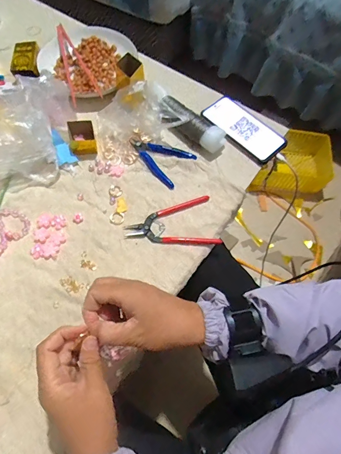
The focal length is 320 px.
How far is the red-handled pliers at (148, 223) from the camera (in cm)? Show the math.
Edges: (124, 227), (222, 242)
Actual size across the view ≈ 15.9 cm
Size in pixels = √((222 - 124)² + (242 - 227)²) = 99 px
Distance from the camera = focal length · actual size / size in pixels = 320 · 15.9 / 99 = 51.4 cm
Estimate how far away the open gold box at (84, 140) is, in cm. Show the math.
Edges: (81, 120), (81, 155)
Actual size across the view ≈ 6.2 cm
Size in pixels = 155 - 120 = 35 px
Distance from the camera = focal length · actual size / size in pixels = 320 · 6.2 / 35 = 56.7 cm
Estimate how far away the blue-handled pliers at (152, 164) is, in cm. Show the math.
Edges: (130, 141), (196, 159)
Actual size across the view ≈ 12.1 cm
Size in pixels = √((196 - 130)² + (159 - 141)²) = 68 px
Distance from the camera = focal length · actual size / size in pixels = 320 · 12.1 / 68 = 56.9 cm
